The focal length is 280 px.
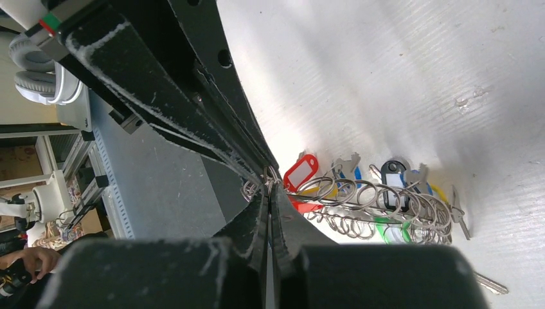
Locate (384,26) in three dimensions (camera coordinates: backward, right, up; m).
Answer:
(-0.233, 0.094, 0.111)

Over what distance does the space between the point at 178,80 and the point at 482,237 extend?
9.47 inches

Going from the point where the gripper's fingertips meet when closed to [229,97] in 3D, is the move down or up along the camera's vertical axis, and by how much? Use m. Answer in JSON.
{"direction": "up", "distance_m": 0.049}

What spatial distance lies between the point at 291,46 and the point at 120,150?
47.9cm

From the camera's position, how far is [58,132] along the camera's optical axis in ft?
7.568

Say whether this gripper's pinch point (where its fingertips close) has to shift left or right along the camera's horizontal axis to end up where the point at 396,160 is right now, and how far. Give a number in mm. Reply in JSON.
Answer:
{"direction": "right", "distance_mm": 108}

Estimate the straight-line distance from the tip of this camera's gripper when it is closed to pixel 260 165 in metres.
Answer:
0.025

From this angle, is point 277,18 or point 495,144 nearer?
point 495,144

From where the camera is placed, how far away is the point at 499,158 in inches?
7.78

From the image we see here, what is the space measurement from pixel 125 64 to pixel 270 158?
0.314ft

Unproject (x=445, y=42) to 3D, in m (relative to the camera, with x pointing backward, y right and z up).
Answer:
(-0.208, 0.130, 0.087)

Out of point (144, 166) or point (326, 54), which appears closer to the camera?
point (326, 54)

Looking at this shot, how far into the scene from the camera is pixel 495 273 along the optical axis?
0.208 metres

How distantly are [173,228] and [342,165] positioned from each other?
0.366m

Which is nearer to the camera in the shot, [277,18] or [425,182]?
[425,182]

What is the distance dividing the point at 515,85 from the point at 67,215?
1.026 m

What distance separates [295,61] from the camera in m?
0.292

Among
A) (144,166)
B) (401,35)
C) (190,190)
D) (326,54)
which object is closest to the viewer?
(401,35)

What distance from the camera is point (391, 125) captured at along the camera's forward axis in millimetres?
241

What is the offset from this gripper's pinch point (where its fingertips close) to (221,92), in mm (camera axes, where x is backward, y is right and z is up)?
(5, -26, 51)

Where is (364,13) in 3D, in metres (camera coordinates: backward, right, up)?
(-0.241, 0.080, 0.126)

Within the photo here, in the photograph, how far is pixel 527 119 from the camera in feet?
0.609

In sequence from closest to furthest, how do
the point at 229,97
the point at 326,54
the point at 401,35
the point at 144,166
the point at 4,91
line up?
1. the point at 229,97
2. the point at 401,35
3. the point at 326,54
4. the point at 144,166
5. the point at 4,91

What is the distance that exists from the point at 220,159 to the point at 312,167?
0.127 meters

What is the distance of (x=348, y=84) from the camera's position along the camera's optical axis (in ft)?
0.852

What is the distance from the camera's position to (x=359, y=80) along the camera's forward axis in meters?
0.252

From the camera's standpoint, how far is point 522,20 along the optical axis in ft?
0.591
